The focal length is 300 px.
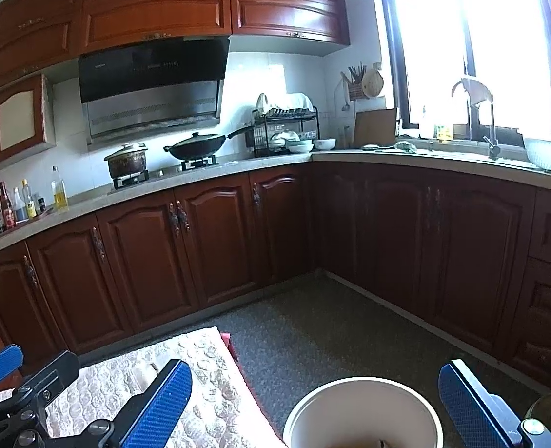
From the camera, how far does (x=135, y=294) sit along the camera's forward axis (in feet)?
4.574

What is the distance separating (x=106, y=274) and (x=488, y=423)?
5.074 feet

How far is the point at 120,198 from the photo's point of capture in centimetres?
129.1

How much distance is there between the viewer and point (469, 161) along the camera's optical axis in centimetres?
86.5

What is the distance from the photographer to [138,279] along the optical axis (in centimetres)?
139.2

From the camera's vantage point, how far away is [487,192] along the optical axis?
840 millimetres

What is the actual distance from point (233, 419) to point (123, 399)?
0.225 metres

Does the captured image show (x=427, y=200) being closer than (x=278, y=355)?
Yes

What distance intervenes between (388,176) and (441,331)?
73.9 cm

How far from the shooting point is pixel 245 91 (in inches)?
79.88

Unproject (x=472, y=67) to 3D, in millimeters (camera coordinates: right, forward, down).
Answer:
(1016, 1236, -929)

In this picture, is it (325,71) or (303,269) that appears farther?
(325,71)

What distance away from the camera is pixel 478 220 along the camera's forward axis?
2.951 ft

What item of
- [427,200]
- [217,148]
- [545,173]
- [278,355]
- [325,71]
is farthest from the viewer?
[325,71]

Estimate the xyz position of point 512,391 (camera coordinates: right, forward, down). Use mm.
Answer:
(893, 741, 596)

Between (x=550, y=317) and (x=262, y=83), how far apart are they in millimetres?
2193

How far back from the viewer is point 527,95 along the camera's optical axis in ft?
3.346

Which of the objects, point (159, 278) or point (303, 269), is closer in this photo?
point (159, 278)

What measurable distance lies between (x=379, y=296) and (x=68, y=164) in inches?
79.33

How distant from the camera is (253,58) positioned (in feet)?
6.585

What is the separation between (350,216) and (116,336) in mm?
1397

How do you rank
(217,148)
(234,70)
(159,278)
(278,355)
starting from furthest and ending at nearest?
(234,70) > (217,148) > (159,278) > (278,355)

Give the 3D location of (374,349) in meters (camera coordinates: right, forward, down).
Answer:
(0.437, 1.202, 0.547)
